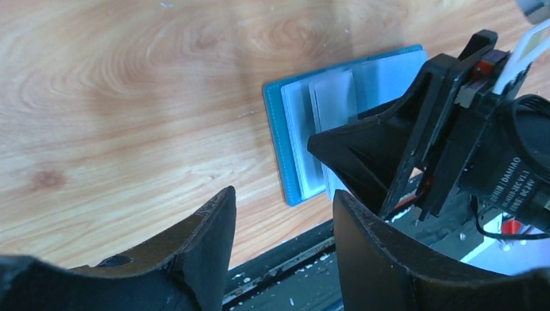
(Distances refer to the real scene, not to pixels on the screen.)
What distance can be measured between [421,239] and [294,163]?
21.3 cm

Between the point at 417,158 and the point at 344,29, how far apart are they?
148 millimetres

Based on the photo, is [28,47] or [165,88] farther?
[165,88]

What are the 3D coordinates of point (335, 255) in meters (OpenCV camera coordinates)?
(0.059, 0.098, 0.333)

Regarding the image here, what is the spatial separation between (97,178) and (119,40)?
8.5 cm

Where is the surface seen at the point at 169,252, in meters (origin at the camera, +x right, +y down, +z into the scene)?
(-0.024, 0.022, 0.080)

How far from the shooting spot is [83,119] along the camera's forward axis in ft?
0.676

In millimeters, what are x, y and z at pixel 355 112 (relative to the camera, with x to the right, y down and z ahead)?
(67, -36, 286)

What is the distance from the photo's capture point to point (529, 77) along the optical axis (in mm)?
435

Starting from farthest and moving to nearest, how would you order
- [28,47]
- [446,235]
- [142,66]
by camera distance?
[446,235] → [142,66] → [28,47]

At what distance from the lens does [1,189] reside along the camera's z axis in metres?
0.194

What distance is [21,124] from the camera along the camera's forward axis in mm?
192

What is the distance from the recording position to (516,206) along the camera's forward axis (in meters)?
0.168

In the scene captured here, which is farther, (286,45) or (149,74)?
(286,45)

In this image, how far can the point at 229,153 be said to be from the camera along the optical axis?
10.06 inches

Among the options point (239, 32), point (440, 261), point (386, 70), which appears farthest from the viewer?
point (386, 70)

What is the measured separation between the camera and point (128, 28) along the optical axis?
207 mm

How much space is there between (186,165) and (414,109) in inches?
6.03

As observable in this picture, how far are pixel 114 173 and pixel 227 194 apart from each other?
119 millimetres

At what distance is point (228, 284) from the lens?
285 millimetres

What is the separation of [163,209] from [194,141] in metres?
0.052

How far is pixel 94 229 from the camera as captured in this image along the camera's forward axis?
22.2 centimetres
